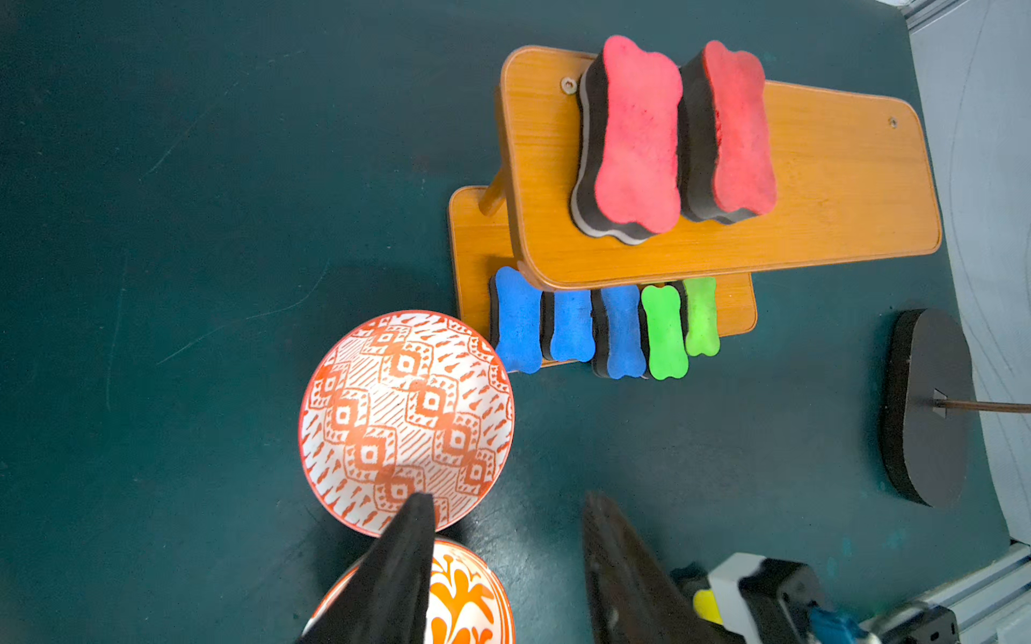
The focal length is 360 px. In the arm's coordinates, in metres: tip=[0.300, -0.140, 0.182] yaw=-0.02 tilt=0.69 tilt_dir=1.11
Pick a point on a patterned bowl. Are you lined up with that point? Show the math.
Patterned bowl: pixel (406, 408)
Where the gripper would land if lowered straight down: (433, 426)
Gap right in the picture ≈ -0.017 m
Gap up in the picture ≈ 0.012 m
Picture right, in the arm's axes = (cos(yaw), sin(yaw)) = (cos(-0.02), sin(-0.02)) = (1.000, -0.020)
Picture up, in the arm's axes = (-sin(yaw), cos(yaw)) = (0.020, 1.000)
Move = gap right × picture right + gap up × picture up = -0.017 × (1.000, -0.020) + 0.012 × (0.020, 1.000) = (-0.017, 0.012) m
New position = tip + move = (0.300, -0.140) + (-0.017, 0.012) = (0.283, -0.128) m
Distance to move = √((-0.017)² + 0.012²) = 0.021 m
Lined up (within 0.02 m)? 0.021 ≥ 0.02, so no
